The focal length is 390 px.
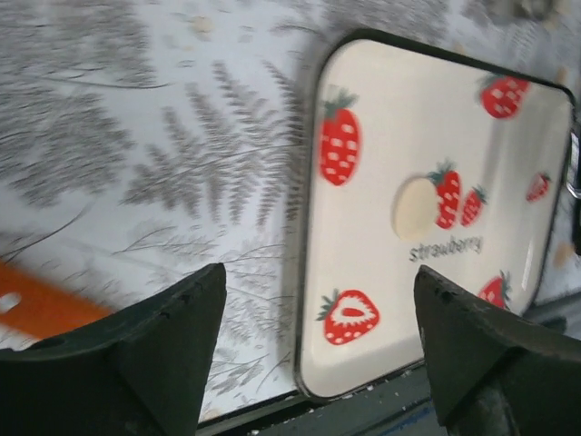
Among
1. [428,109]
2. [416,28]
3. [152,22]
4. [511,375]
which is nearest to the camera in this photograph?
[511,375]

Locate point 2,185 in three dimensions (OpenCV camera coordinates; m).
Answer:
(-0.125, -0.014, 0.179)

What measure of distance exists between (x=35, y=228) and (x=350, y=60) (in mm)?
200

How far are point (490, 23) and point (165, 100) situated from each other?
0.925ft

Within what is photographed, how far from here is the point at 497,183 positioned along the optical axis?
0.374 m

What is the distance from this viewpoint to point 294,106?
9.59 inches

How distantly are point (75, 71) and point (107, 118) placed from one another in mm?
23

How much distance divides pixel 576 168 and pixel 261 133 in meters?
0.439

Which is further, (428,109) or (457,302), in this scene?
(428,109)

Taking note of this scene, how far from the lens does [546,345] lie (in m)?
0.069

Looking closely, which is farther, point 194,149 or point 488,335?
point 194,149

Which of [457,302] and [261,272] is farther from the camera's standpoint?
[261,272]

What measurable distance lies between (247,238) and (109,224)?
7.8cm

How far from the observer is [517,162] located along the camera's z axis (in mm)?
385

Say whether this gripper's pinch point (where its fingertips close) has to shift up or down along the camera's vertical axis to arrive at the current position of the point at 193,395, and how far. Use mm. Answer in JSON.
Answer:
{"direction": "down", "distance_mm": 31}

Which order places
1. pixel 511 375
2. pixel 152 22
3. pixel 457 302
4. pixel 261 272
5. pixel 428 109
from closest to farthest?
pixel 511 375
pixel 457 302
pixel 152 22
pixel 261 272
pixel 428 109

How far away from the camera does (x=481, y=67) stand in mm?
320

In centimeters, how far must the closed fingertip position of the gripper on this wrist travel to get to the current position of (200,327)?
4.9

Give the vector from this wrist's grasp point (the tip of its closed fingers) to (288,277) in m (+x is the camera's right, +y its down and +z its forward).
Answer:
(-0.011, 0.021, 0.122)

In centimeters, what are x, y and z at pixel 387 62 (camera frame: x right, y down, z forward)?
(6.8, -10.8, 26.7)

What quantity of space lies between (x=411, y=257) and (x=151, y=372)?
0.278 metres

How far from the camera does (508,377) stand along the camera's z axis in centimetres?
6.8

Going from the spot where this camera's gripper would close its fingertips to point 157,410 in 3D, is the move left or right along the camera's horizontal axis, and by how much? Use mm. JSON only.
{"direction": "left", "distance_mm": 40}

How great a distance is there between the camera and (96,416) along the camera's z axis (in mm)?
68

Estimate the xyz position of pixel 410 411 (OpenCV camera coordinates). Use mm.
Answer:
(124, 199, 388)

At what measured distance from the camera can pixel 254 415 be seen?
284 millimetres

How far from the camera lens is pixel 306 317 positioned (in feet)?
0.891
